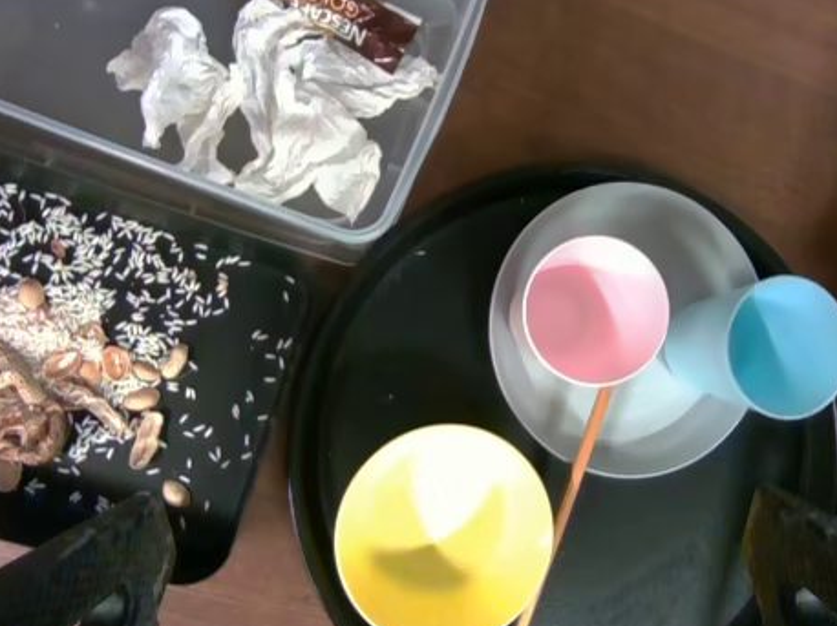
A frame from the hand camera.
How far must I translate sideways so my jaws align with the chopstick (centimeters)?

Approximately 7.3 centimeters to the right.

How far forward of the tool tip is the round black tray at [647, 581], along the tool axis (centimeters)?

Close to 19.8 centimeters.

Is the yellow bowl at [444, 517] less than 50 centimeters from where the fingers end? Answer yes or no.

yes

Up or down in my own frame, to aim at the round black tray at [647, 581]?

It has to go down to point at the round black tray at [647, 581].

I want to know the distance between the gripper fingertips and the plate at [667, 422]. Report lengths in centimeters.

Approximately 32.7 centimeters.

left or right for the round black tray at [647, 581]

Confirmed: right.

